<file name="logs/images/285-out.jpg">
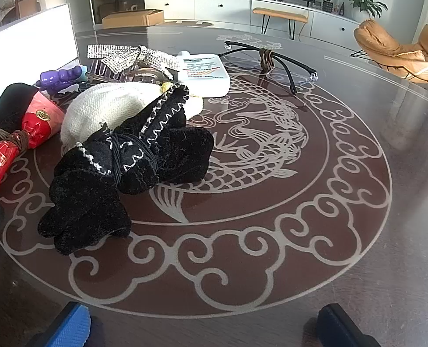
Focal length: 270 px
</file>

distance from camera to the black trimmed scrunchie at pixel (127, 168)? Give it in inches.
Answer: 4.8 inches
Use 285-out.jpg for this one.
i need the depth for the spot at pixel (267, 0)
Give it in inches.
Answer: 84.7 inches
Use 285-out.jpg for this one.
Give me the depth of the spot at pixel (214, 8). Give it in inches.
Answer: 93.5 inches
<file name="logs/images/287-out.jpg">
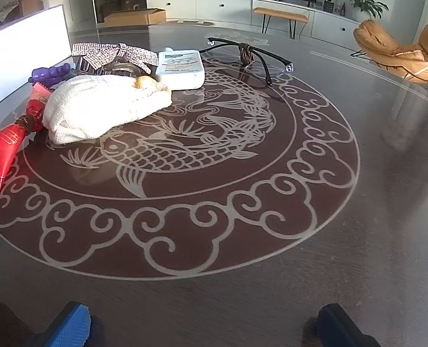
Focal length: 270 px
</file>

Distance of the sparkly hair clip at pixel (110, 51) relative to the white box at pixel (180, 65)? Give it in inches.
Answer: 3.1 inches
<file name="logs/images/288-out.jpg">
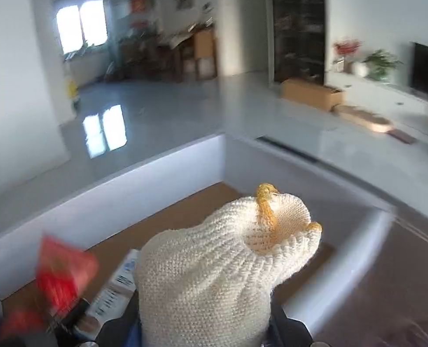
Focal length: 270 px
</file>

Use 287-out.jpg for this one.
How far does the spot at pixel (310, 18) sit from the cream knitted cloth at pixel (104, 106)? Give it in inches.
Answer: 102.6 inches
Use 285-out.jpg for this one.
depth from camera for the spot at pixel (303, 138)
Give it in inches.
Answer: 8.0 inches
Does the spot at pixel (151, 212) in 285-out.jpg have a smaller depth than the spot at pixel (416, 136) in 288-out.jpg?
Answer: yes
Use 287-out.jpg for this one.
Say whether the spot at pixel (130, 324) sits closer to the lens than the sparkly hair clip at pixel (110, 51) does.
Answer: yes
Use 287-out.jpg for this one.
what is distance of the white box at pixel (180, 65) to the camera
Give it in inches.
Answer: 10.5 inches
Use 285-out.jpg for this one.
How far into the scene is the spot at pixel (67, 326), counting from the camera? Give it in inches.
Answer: 2.9 inches
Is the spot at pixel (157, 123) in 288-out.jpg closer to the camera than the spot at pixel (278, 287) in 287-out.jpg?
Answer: no
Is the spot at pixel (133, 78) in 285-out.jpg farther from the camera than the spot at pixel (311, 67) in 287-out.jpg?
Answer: no
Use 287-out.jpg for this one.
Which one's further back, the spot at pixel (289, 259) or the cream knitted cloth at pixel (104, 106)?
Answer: the cream knitted cloth at pixel (104, 106)
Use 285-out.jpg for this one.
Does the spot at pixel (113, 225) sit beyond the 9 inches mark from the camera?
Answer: no
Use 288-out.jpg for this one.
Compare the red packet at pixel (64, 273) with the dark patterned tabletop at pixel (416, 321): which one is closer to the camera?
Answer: the red packet
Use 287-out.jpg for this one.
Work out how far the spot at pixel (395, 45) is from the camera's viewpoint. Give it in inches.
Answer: 57.9 inches
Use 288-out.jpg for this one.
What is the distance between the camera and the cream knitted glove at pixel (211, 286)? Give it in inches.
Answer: 3.4 inches
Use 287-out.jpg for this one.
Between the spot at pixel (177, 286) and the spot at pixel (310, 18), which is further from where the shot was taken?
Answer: the spot at pixel (310, 18)
